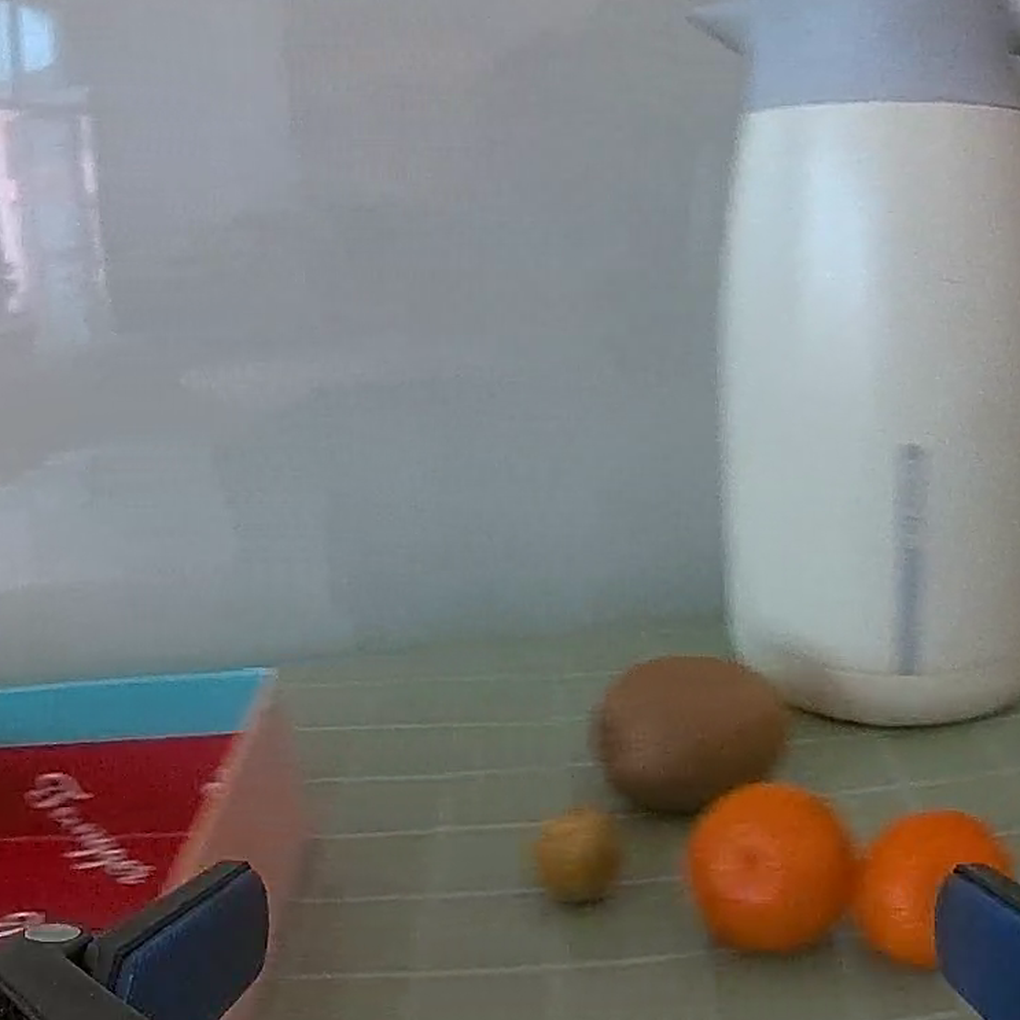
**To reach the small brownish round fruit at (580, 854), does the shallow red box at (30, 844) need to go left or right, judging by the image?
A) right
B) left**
A

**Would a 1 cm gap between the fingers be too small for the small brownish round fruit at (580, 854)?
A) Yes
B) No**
A

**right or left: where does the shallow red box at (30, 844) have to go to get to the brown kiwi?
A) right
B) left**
A

